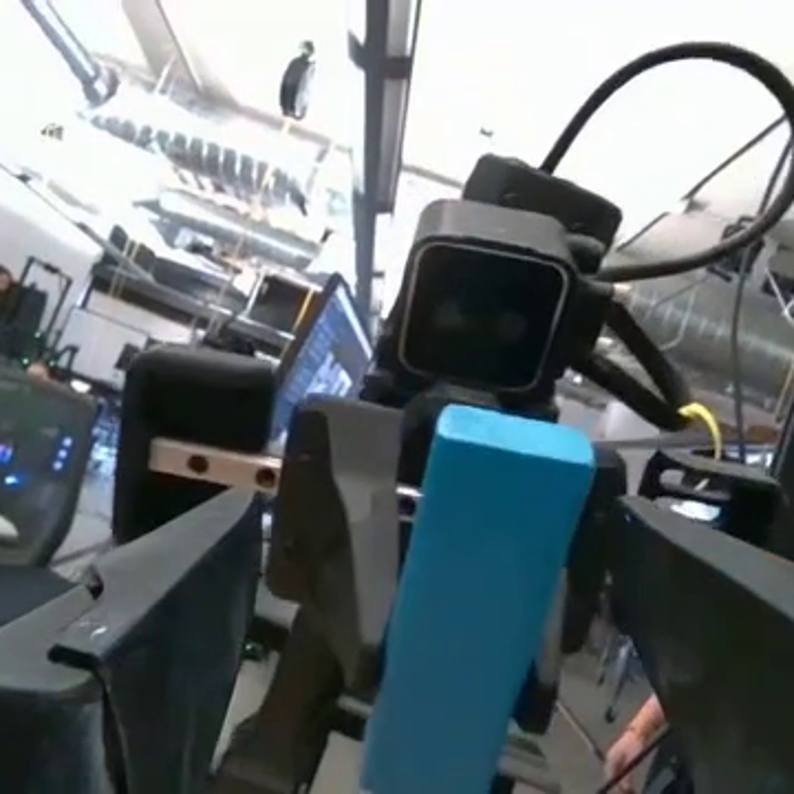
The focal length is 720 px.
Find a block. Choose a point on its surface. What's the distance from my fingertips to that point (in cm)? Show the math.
Where the fingertips would meet: at (449, 529), depth: about 11.0 cm
Block: at (477, 585), depth: about 11.7 cm
Forward = object depth - fingertip depth = 11.7 - 11.0 = 0.7 cm
Right of the fingertips: about 0.5 cm
Down from the fingertips: about 1.1 cm
Distance = sqrt(forward^2 + right^2 + down^2) = sqrt(0.7^2 + 0.5^2 + 1.1^2) = 1.4 cm
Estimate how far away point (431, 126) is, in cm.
386.6
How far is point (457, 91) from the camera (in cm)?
354.1
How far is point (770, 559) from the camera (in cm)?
8.2
